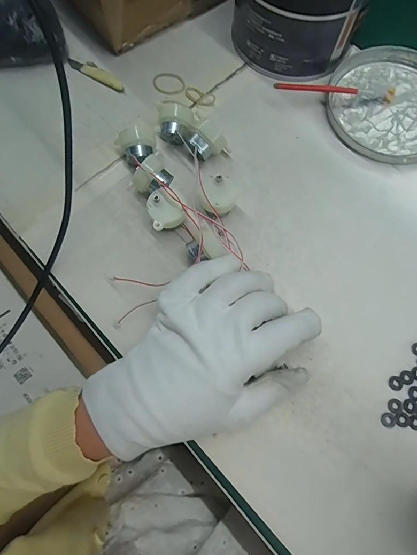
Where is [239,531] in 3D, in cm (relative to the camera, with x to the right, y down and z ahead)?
(3.1, 25.5, 33.1)

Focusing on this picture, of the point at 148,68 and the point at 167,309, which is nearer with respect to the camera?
the point at 167,309

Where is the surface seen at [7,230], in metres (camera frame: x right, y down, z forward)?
(-0.177, -0.042, 0.290)

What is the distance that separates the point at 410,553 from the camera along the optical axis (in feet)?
0.722

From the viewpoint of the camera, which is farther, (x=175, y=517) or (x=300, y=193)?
(x=175, y=517)

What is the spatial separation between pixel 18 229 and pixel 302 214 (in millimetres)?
251

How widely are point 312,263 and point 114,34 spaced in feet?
0.968

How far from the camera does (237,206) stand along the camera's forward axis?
0.295 meters

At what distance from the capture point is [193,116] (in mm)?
297

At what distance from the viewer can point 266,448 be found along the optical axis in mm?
239

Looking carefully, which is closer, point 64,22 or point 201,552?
point 201,552

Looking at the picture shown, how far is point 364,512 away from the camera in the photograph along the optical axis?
22.9 centimetres

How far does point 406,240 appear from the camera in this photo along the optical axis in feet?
0.941

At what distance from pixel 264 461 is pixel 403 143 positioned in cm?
31.1

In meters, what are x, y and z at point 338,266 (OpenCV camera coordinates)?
(0.111, -0.010, 0.283)

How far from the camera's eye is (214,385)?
0.206m

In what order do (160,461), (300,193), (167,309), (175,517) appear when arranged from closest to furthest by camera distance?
(167,309), (300,193), (175,517), (160,461)

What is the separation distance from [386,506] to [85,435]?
0.692 ft

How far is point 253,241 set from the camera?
0.287m

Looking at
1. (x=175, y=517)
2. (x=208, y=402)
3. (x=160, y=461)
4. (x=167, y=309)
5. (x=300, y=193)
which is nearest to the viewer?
(x=208, y=402)

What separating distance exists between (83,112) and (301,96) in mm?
219

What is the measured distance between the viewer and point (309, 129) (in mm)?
323

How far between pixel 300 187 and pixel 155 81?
184 mm
